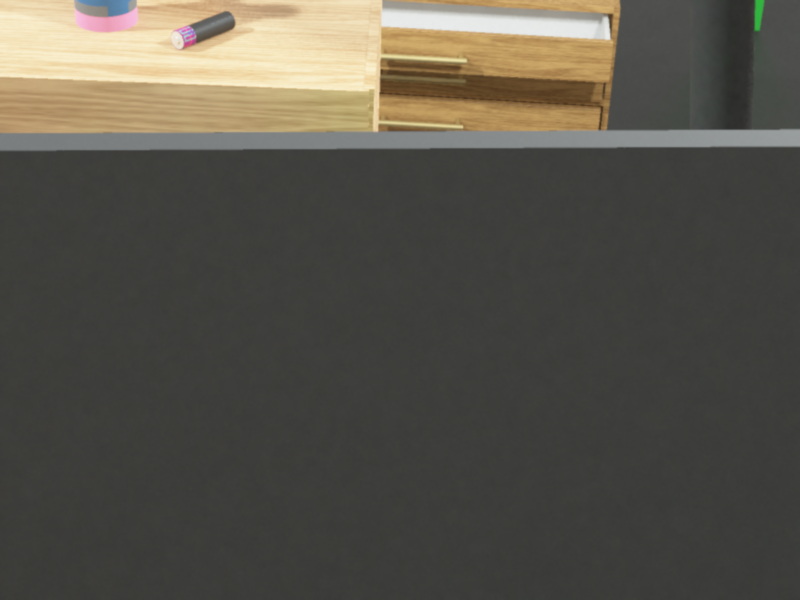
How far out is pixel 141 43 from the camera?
1536 mm

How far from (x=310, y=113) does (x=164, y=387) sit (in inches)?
21.85

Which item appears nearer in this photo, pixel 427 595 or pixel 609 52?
pixel 427 595

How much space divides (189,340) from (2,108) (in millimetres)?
608

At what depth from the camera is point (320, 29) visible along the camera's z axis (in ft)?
5.173

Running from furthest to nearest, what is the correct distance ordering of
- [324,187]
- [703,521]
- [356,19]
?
[356,19] → [703,521] → [324,187]

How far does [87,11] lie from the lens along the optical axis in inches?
60.85

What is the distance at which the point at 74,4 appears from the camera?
1.561 metres

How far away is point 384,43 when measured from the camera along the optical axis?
284.5 cm

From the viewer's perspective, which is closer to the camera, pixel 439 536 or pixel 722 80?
pixel 439 536

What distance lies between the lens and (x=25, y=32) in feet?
5.077

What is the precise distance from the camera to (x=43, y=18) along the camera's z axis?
5.170 ft

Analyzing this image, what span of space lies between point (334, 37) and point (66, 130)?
0.863 ft

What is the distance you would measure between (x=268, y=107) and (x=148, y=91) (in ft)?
0.348

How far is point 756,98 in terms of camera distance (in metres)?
3.676

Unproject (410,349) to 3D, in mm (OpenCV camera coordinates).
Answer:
(6, 29, 972)

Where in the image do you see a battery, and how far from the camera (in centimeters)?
[202, 30], 153.1 centimeters

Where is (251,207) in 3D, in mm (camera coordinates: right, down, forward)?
(-81, -50, 913)
